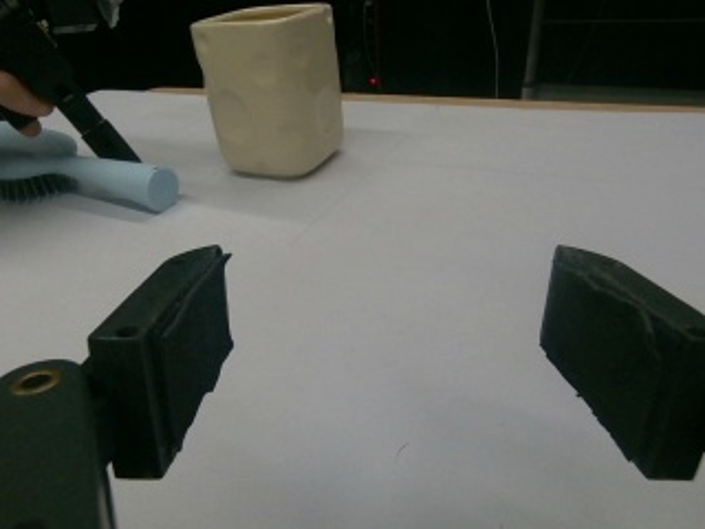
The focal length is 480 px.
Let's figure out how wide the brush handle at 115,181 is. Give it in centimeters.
2.7 centimeters

